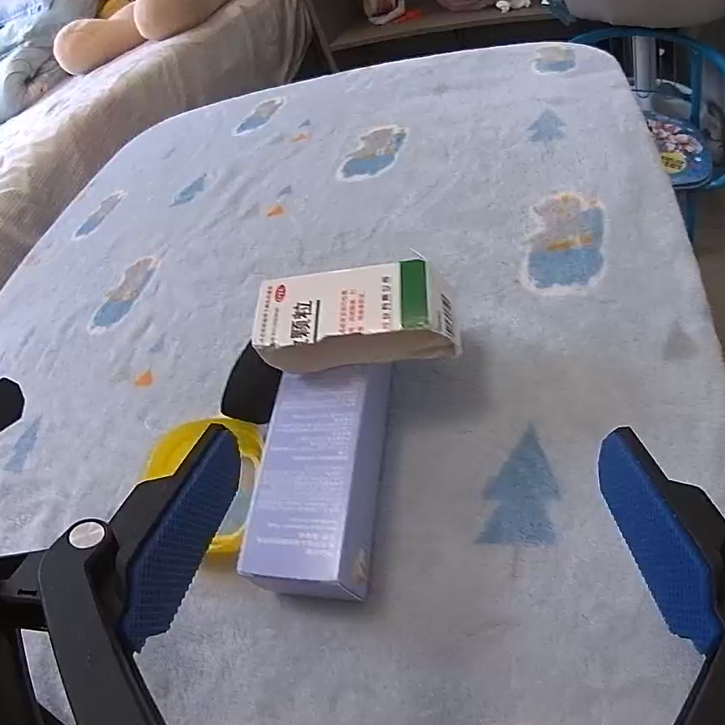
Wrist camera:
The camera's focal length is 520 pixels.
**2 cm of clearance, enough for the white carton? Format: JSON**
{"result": false}

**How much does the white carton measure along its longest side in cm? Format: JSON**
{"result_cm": 8.7}

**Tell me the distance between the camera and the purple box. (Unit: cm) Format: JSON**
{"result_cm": 19.1}

